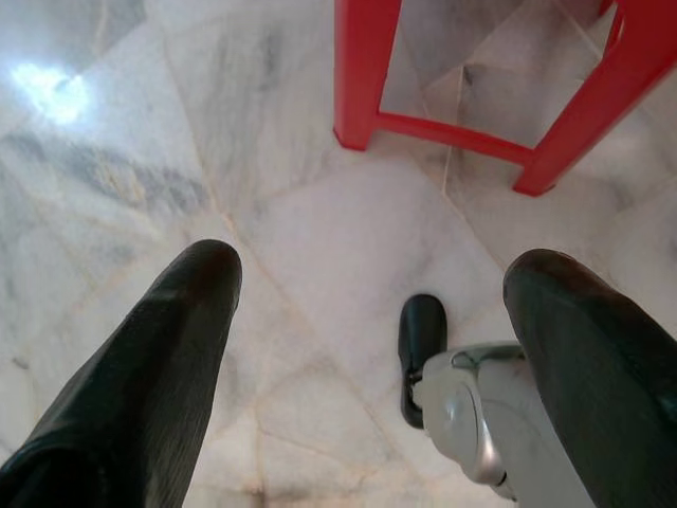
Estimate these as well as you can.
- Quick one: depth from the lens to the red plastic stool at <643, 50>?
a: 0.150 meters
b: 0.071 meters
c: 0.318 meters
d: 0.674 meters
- c
